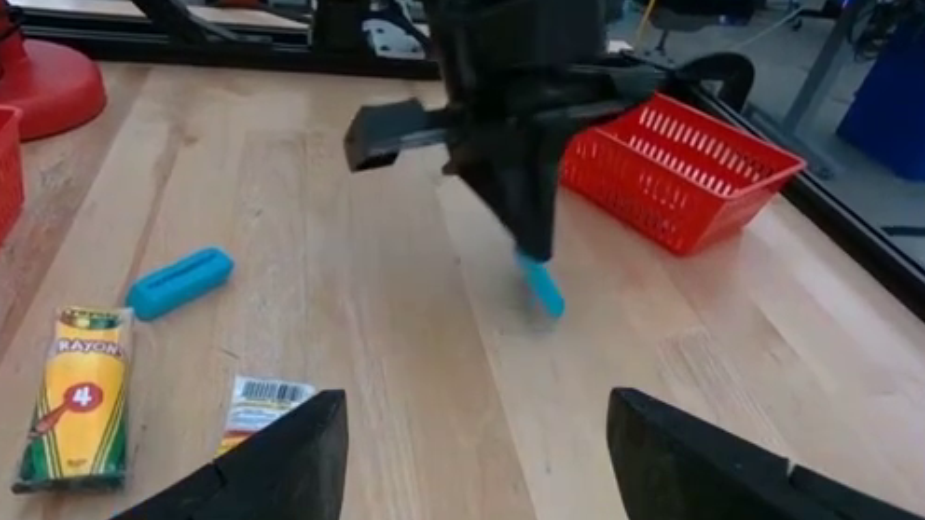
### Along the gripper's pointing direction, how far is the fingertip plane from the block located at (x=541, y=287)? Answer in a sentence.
Along where the gripper points, the separation between its tips and the block located at (x=541, y=287) is 24.4 centimeters.

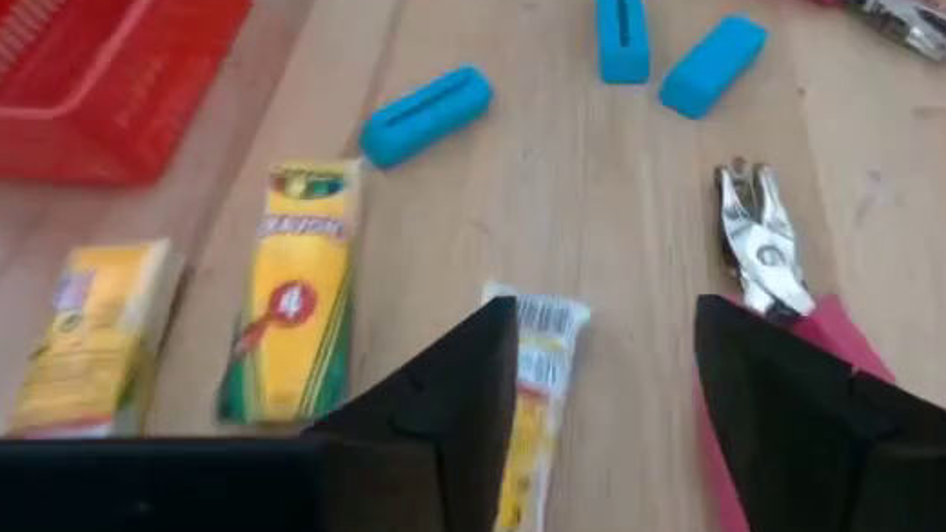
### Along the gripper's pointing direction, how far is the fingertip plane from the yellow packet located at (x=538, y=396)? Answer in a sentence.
Along where the gripper points, the separation between its tips and the yellow packet located at (x=538, y=396) is 4.6 centimeters.

